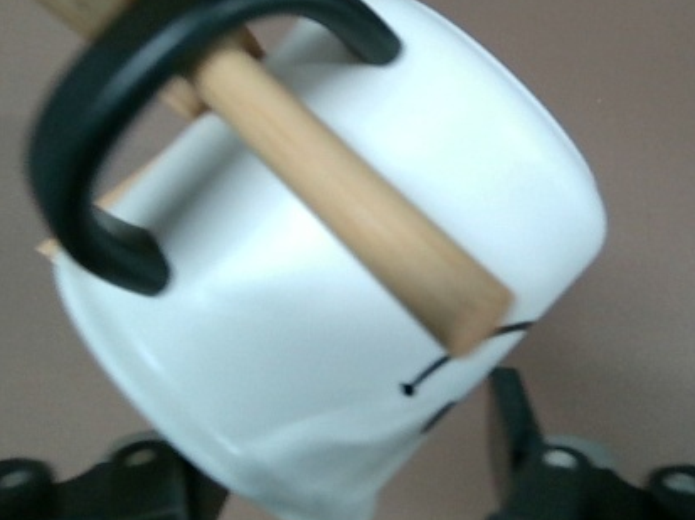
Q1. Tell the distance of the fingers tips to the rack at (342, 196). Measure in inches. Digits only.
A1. 3.9

